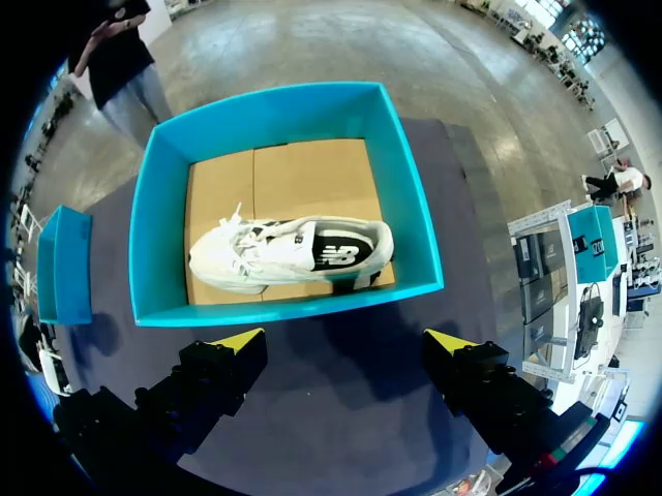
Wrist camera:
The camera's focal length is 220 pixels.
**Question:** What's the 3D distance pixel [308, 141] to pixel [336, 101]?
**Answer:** 10.7 centimetres

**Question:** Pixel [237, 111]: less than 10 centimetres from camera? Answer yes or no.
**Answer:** No

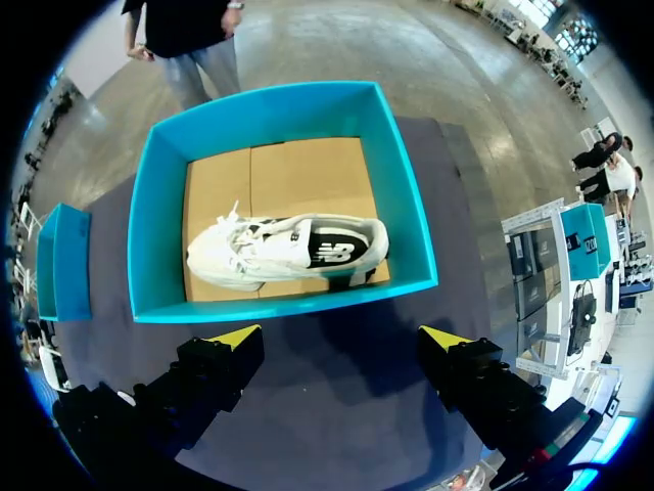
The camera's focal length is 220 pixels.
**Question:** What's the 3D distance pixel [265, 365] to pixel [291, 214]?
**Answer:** 25.6 centimetres

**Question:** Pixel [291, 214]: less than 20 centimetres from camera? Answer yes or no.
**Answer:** No

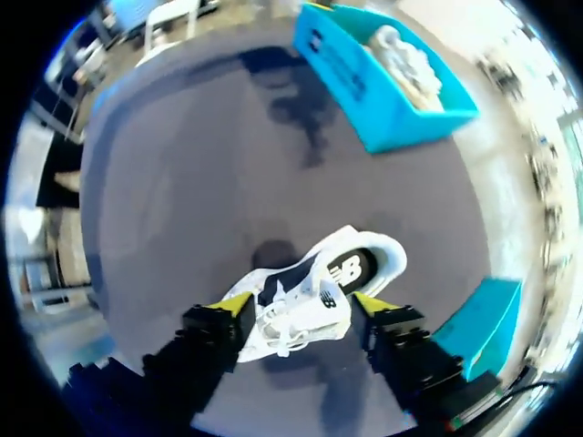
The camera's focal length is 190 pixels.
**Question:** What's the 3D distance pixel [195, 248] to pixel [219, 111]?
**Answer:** 24.5 centimetres

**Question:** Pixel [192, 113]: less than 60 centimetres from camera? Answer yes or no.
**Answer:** Yes

